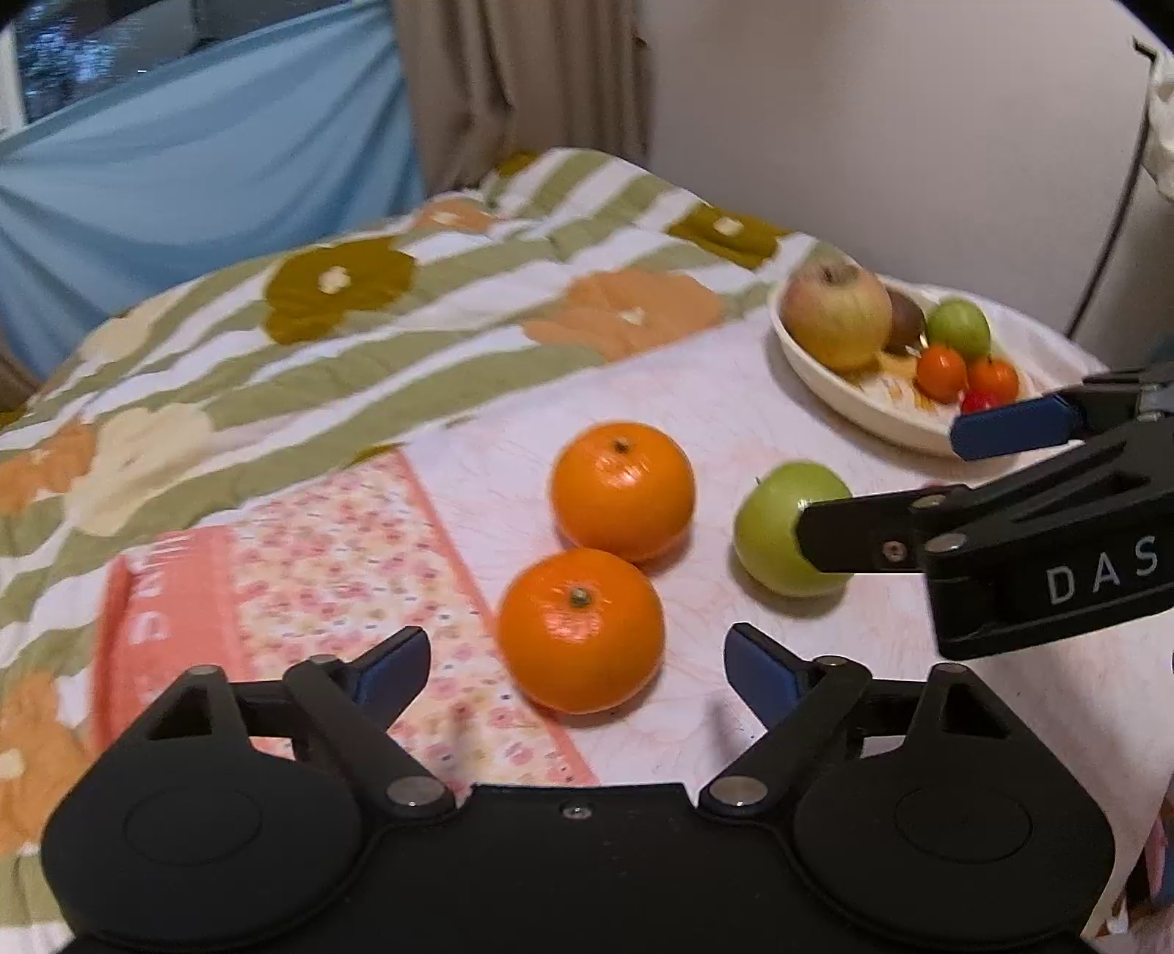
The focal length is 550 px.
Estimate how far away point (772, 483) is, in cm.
19.6
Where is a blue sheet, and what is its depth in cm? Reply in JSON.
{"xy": [271, 140], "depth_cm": 91.0}
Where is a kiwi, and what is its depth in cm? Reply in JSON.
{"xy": [907, 312], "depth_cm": 31.3}
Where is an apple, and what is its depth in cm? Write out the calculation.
Position in the image: (764, 525)
Opposite edges: (790, 596), (793, 461)
Size in the image = sqrt((793 - 790)^2 + (596 - 461)^2) = 135 px
Actual size: about 5.1 cm
Depth = focal length * actual size / size in the image = 550 * 5.1 / 135 = 20.8 cm
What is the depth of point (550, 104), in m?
1.011
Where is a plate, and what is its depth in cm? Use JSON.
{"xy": [886, 415], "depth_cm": 24.6}
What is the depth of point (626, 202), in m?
0.958
